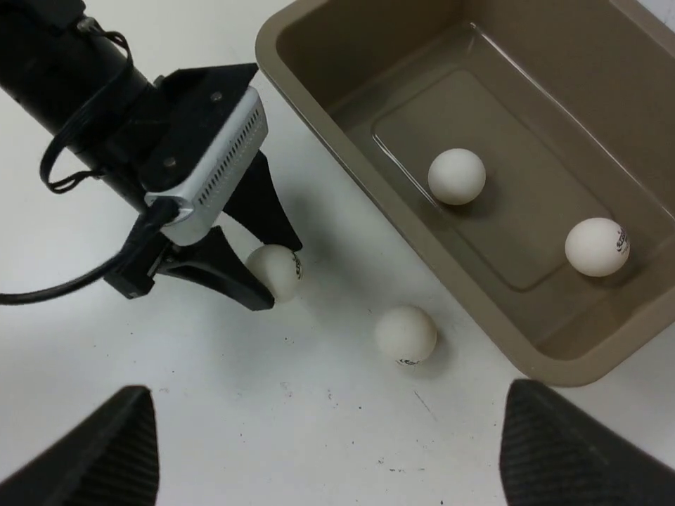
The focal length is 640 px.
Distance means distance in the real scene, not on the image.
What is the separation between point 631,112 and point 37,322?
44.8cm

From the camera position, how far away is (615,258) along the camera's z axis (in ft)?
1.446

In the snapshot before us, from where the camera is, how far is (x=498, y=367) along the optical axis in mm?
443

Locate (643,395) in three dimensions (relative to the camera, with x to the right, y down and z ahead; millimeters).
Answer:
(205, 96, 439)

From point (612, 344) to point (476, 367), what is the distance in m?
0.105

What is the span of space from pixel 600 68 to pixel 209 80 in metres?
0.303

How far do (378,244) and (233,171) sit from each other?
19.5 centimetres

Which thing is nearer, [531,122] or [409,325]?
[409,325]

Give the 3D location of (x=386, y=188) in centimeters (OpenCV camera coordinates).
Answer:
(2.9, -3.9, 38.5)

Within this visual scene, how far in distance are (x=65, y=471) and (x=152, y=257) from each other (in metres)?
0.244

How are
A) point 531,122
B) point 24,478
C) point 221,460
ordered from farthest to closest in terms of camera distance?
point 531,122, point 221,460, point 24,478

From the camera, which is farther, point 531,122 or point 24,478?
point 531,122

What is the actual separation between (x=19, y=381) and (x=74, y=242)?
106 millimetres

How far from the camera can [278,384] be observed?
43.4cm

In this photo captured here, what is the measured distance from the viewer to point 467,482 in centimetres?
41.4

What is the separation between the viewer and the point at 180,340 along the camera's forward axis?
1.454ft

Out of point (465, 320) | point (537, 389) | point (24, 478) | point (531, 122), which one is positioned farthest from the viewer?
point (531, 122)

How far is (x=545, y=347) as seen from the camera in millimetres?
443

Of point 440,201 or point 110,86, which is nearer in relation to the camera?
point 110,86

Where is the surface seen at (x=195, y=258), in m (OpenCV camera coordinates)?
(-0.076, 0.003, 0.339)

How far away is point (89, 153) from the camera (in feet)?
1.020

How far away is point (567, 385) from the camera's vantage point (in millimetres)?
349

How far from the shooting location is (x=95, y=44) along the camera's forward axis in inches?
11.63
